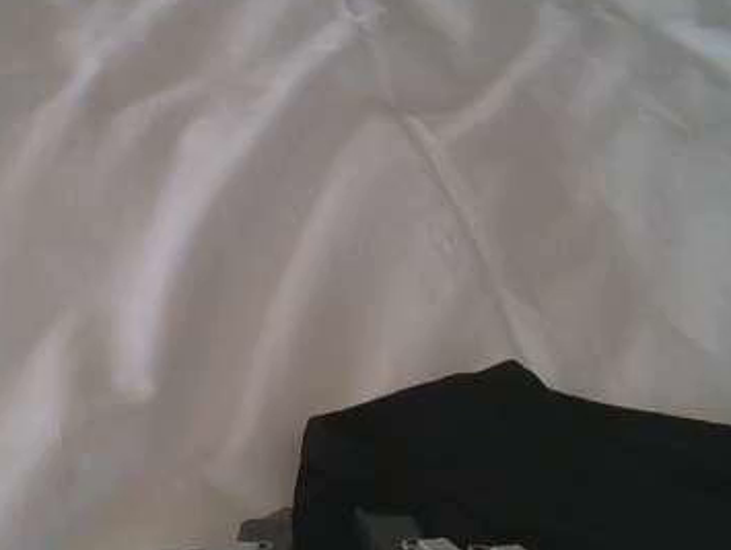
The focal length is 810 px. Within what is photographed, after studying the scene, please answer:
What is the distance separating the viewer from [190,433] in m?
0.228

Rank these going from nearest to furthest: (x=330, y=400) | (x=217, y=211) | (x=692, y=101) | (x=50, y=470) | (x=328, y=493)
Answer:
(x=50, y=470) → (x=328, y=493) → (x=330, y=400) → (x=217, y=211) → (x=692, y=101)

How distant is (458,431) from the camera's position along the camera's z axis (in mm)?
247

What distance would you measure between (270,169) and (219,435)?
0.573 feet

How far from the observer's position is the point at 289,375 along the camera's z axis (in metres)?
0.263

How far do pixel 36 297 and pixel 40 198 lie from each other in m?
0.068

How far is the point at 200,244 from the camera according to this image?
0.314 meters

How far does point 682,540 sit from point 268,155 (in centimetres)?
24.6

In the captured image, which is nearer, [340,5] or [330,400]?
[330,400]

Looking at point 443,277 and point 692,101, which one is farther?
point 692,101

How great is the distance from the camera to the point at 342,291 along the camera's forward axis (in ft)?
1.021

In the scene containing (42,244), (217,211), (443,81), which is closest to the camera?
(42,244)

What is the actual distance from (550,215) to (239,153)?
0.153m

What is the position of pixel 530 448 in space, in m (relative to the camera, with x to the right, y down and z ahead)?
(0.050, 0.053, 0.249)

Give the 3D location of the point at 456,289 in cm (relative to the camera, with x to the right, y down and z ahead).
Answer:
(3.5, 0.6, 32.9)

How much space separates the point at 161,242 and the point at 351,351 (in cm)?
8.9

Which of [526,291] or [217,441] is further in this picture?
[526,291]

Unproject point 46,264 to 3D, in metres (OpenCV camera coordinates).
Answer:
(-0.118, -0.004, 0.293)

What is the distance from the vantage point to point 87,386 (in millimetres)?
237

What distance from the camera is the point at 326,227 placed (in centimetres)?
34.6

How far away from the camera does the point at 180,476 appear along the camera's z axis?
212 mm

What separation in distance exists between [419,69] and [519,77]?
90 millimetres

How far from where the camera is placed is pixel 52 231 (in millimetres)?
311
